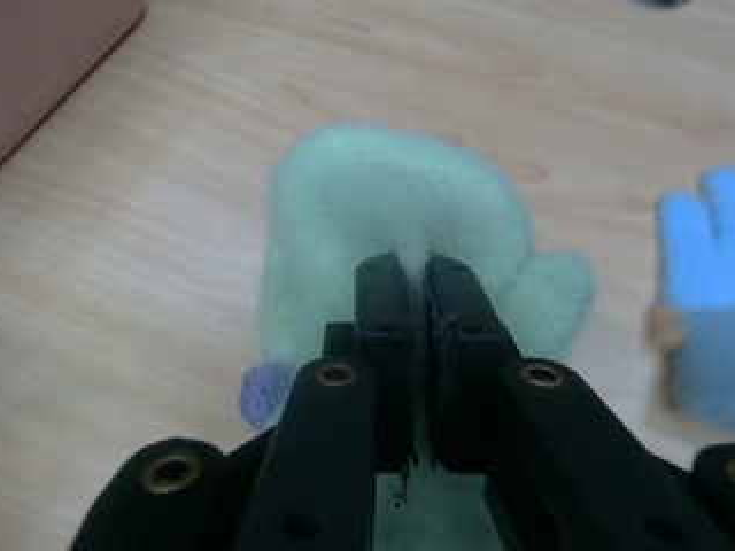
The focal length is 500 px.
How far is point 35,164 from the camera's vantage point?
9.34 inches

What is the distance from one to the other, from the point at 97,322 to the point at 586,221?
21.3 centimetres

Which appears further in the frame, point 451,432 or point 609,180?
point 609,180

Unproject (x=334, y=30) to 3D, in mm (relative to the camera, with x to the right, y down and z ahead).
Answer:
(-19, -138, 280)

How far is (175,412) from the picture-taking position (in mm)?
186

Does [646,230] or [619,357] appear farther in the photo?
[646,230]

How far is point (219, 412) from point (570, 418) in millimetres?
152

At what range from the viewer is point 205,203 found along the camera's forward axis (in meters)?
0.228

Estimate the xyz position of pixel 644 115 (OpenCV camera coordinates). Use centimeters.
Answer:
(13.9, -8.0, 25.1)

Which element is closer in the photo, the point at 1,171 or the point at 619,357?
the point at 619,357

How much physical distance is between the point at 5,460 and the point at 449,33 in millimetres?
287

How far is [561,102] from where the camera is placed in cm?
25.6

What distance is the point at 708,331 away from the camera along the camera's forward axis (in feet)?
0.616

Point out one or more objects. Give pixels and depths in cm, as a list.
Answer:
- green mitten (391, 242): 9.8 cm

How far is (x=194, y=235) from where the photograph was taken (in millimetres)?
220

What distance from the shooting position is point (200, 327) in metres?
0.201

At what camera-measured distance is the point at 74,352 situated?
19.6 cm
